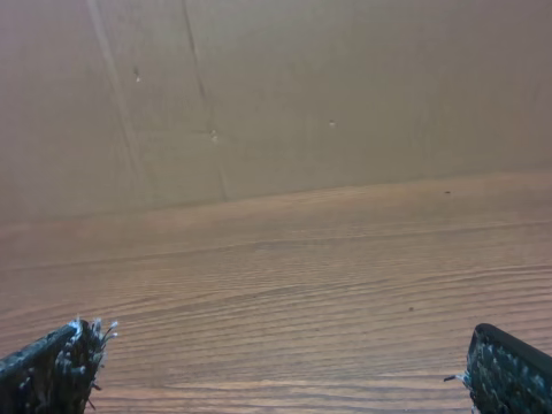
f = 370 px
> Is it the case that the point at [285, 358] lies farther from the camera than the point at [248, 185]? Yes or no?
No
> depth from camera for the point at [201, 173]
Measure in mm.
648 millimeters
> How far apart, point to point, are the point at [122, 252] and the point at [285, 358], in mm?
330 millimeters
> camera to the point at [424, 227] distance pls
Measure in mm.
476 millimeters
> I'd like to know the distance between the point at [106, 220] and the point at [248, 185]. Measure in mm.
262 millimeters
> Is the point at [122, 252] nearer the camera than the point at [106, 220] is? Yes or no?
Yes
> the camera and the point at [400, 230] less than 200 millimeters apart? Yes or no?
No
